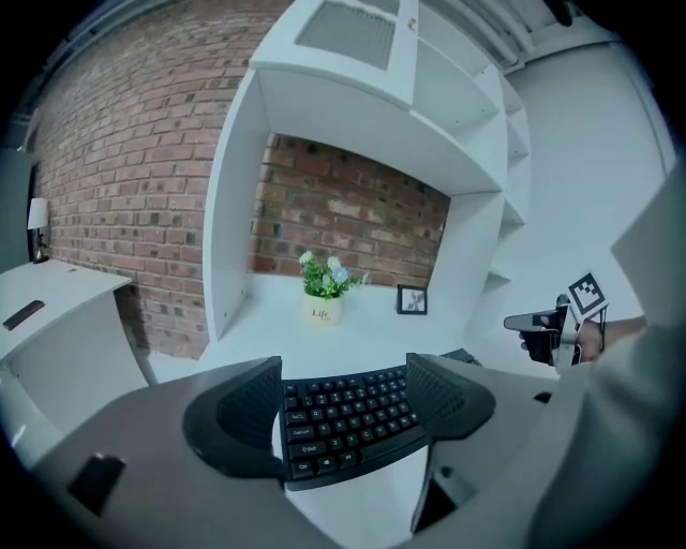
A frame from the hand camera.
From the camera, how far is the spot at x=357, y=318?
49.4 cm.
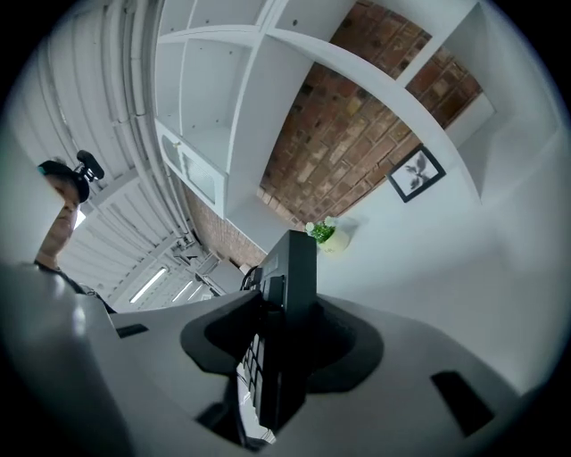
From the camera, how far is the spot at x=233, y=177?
46.7 cm.
